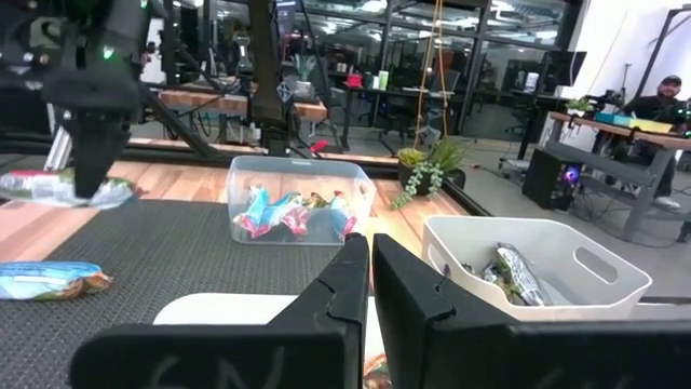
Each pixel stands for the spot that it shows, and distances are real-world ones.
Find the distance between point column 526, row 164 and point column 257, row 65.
375.8 centimeters
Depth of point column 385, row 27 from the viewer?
390.6 centimeters
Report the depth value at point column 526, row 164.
374.6 centimeters
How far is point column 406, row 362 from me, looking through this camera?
7.2 centimeters
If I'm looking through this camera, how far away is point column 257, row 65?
64.4 centimeters
